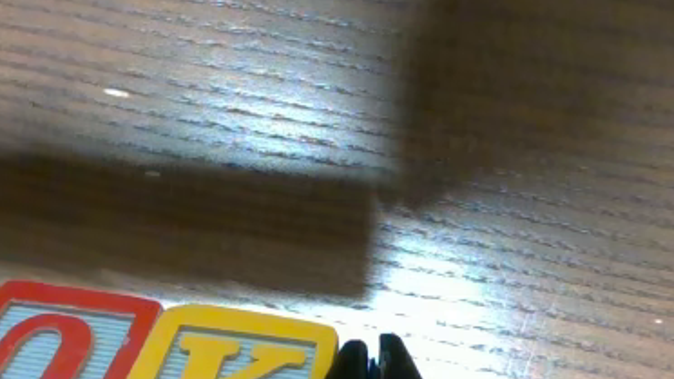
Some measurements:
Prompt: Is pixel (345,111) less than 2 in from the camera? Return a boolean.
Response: false

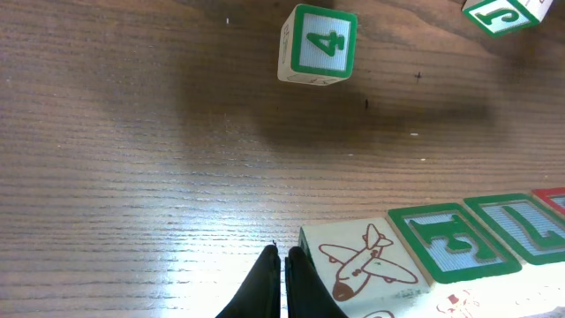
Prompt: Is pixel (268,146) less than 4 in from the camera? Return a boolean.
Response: false

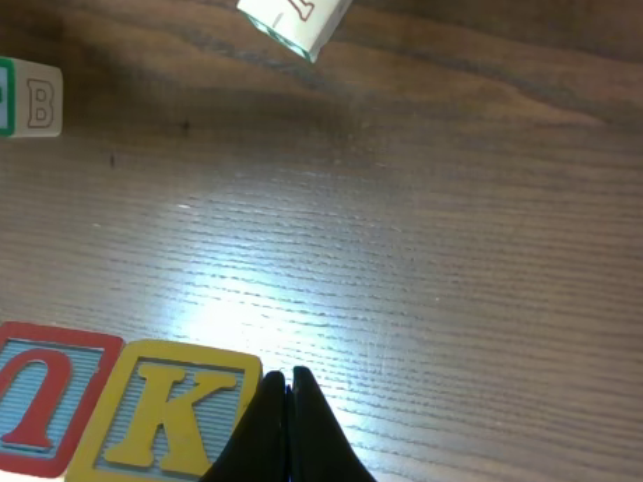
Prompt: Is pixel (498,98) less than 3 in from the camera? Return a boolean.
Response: false

